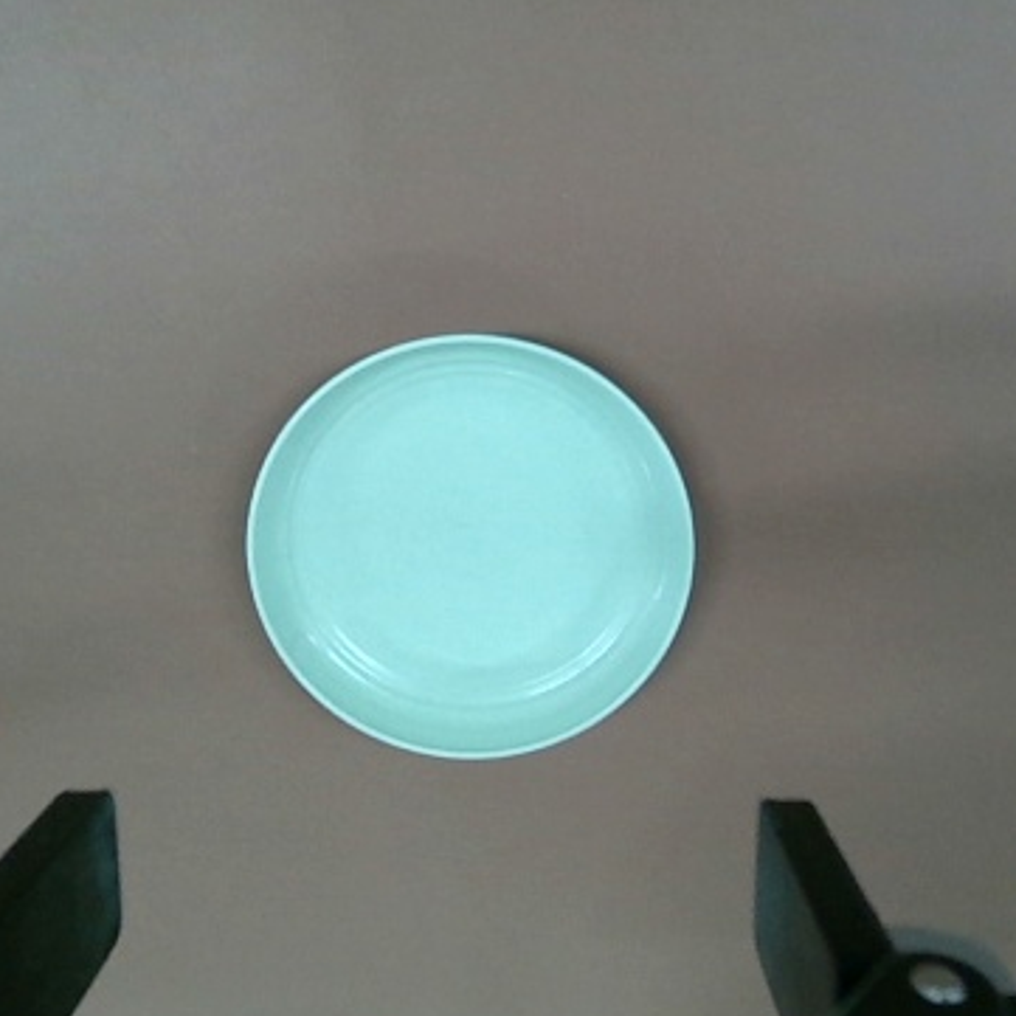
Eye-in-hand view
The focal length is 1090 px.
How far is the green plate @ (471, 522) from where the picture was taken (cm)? 50.3 cm
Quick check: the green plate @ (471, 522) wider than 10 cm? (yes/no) yes
